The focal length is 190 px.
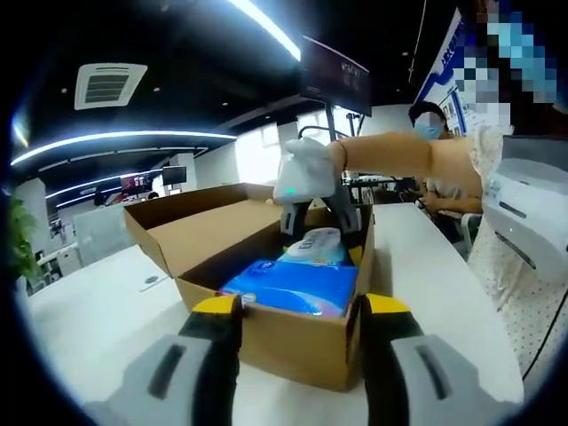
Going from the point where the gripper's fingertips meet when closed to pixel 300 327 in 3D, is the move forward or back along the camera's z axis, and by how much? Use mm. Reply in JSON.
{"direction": "back", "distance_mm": 34}

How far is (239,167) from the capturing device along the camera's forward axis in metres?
5.186

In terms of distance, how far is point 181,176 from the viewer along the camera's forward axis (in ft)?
10.128

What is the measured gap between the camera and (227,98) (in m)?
2.936

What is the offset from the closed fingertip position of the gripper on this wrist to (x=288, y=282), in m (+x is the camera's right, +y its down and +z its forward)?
(-0.006, 0.012, 0.042)

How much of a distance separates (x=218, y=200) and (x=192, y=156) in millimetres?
6137

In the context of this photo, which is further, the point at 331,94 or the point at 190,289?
the point at 331,94

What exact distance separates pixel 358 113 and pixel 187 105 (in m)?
3.293

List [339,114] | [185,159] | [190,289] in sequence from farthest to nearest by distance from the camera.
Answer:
1. [185,159]
2. [339,114]
3. [190,289]

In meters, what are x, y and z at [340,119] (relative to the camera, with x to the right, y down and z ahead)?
(0.989, -2.225, 3.832)

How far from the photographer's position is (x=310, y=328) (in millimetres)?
88

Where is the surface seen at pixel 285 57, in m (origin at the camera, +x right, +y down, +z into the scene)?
(-0.185, -2.393, 2.060)

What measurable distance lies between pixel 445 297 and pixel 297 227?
246 millimetres

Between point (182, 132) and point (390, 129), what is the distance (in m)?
5.009

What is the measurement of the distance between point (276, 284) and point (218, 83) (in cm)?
337.8

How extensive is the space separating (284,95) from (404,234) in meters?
4.089

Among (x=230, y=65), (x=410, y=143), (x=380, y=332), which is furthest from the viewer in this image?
(x=230, y=65)

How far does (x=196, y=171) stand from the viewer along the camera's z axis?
5.595 meters

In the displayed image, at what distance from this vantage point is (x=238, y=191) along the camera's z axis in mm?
420

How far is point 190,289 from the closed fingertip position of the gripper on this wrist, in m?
0.085

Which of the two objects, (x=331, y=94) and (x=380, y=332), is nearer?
(x=380, y=332)

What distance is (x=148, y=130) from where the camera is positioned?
8.731 ft

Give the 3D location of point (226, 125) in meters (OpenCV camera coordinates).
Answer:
(-1.843, -2.344, 4.208)

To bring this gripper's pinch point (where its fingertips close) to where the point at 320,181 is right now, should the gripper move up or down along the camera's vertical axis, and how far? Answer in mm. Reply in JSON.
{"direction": "up", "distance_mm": 90}

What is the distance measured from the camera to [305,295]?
0.148 metres

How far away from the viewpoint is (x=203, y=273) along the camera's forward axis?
0.160 m

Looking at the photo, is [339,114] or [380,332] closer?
[380,332]
